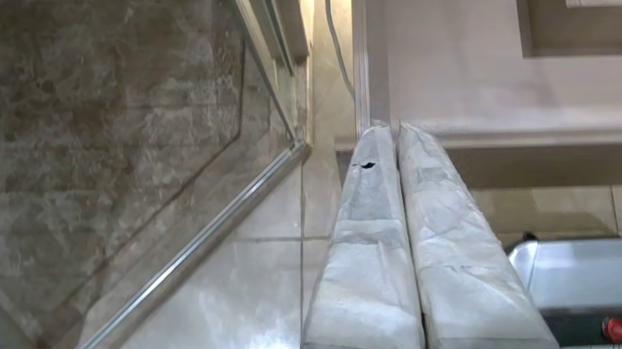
In camera coordinates, the drawer seen at (550,104) has a depth of 65.4cm.
Looking through the camera, the surface at (36,186) is about 92.4cm away.
Between the surface at (525,101) and the surface at (196,49), the lens is nearest to the surface at (525,101).
The surface at (500,59) is at a depth of 67.5cm.
